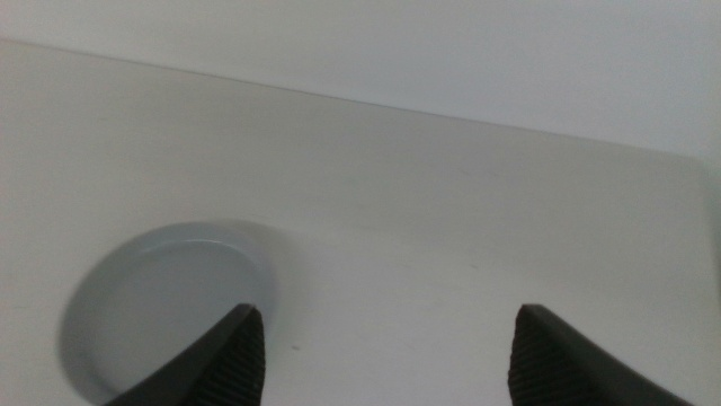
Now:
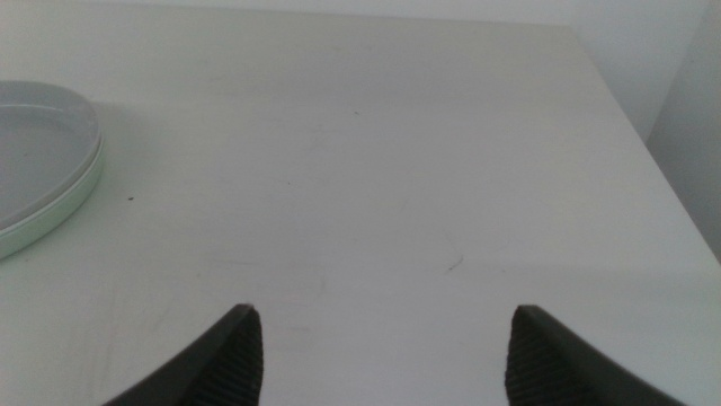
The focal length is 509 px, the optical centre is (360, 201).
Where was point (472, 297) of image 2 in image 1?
out of view
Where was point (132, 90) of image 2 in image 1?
[291, 217]
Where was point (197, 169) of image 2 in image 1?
[343, 322]
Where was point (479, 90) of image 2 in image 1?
[585, 247]
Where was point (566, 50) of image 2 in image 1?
[681, 192]
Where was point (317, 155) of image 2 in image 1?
[435, 317]
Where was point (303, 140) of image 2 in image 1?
[425, 297]
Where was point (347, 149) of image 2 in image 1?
[461, 313]
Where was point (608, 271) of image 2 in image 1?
out of view
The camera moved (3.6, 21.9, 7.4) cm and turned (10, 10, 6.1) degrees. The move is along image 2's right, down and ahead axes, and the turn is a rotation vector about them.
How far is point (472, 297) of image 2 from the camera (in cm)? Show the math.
Same point in image 1: out of view, so can't triangulate
Depth by eye ≈ 28.2 cm
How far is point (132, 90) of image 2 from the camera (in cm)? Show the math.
Same point in image 1: (291, 217)
Lens distortion: small
Corrected for the turn = (291, 217) rotated by (-10, -10, -6.1) degrees = (202, 323)
Parallax in y = 323 - 90 = 233 px
Pixels from centre = 323 - 201 = 122 px
Depth = (focal length · move down - pixels from centre · move ahead) / parallax = (509 · 21.9 - 122 · 7.4) / 233 = (11147.1 - 902.8) / 233 = 10244.3 / 233 = 44.0 cm
